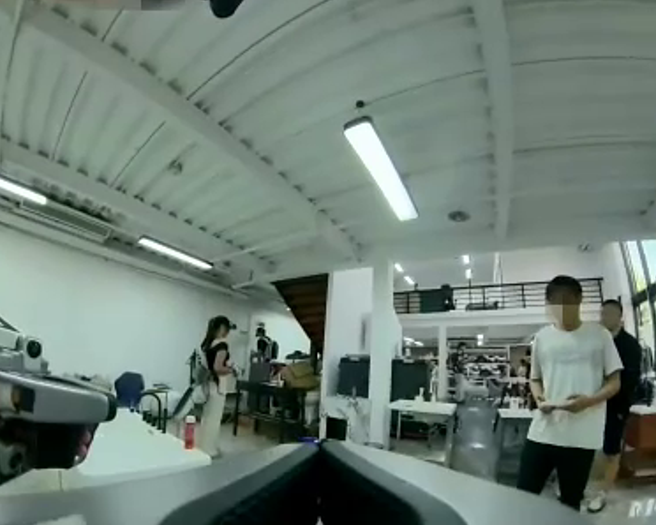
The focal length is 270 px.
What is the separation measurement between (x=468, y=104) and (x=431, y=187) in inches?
39.08

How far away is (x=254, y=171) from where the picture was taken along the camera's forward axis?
234.0cm

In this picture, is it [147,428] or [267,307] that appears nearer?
[147,428]

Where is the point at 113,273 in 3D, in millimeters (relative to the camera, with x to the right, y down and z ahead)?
(-3741, 53, 3940)

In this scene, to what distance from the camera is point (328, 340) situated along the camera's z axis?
3812 millimetres

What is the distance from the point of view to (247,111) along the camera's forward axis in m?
1.901

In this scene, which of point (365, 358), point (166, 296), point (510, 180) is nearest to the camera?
point (510, 180)

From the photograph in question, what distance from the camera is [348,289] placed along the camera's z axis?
444.5 centimetres

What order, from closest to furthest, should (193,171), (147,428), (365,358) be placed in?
1. (147,428)
2. (193,171)
3. (365,358)

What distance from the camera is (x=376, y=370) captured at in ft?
10.268

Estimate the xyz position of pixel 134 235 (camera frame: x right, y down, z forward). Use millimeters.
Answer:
(-2939, -526, 3611)

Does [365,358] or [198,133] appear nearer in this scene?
[198,133]

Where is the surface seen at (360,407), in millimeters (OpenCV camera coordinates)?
(384, 1630, 2708)

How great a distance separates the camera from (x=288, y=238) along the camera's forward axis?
11.386ft

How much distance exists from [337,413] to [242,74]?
127.71 inches

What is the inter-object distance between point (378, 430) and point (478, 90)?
134.85 inches

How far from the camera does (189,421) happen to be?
1.408 m

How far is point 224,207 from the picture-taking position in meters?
3.160

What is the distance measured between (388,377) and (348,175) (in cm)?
237.8

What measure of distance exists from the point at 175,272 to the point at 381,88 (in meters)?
4.558

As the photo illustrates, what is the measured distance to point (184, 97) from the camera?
68.31 inches

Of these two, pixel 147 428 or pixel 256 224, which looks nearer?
pixel 147 428

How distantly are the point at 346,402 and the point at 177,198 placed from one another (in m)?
3.113
